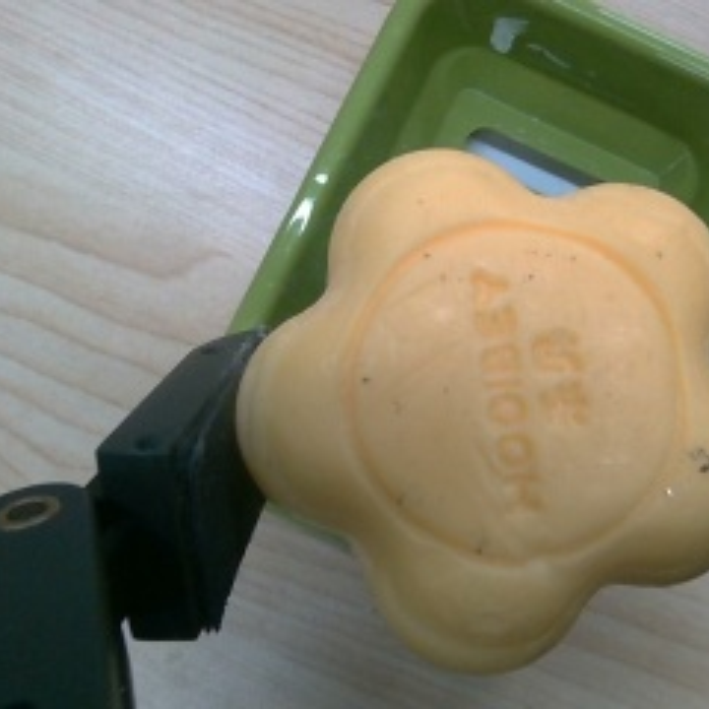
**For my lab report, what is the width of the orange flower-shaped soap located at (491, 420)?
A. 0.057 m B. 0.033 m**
A.

